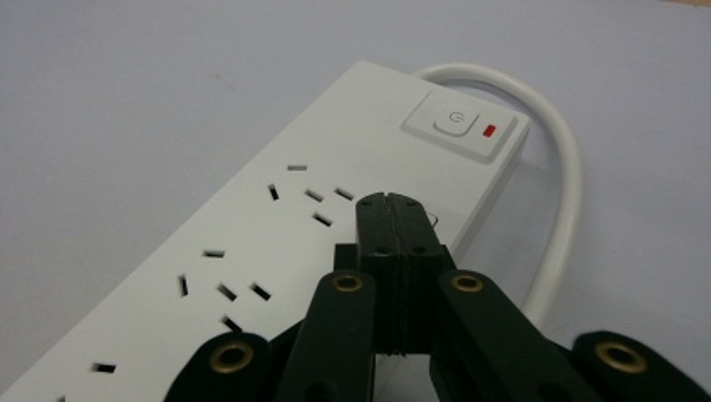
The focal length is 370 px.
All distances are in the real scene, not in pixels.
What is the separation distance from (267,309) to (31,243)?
13.2cm

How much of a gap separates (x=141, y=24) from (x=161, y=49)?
0.157 feet

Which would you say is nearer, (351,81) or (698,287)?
(698,287)

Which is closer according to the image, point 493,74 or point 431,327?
point 431,327

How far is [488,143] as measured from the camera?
0.441 feet

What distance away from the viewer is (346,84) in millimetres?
167

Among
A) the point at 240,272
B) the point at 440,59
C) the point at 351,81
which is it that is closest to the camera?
the point at 240,272

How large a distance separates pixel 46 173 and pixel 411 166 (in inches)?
7.50

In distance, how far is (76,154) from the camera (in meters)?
0.195

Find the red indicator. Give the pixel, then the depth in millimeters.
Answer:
[488,131], 138 millimeters

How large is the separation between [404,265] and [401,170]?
63mm

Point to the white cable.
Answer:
(570, 170)

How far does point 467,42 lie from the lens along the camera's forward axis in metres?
0.216

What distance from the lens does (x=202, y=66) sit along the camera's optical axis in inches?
9.14

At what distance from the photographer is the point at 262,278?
0.377 ft

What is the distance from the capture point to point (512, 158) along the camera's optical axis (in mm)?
137

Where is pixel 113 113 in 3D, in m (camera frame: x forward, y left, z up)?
(0.213, 0.143, 0.052)

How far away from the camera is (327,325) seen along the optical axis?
2.38 inches

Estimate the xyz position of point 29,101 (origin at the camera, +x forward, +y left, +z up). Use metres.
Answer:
(0.230, 0.206, 0.063)
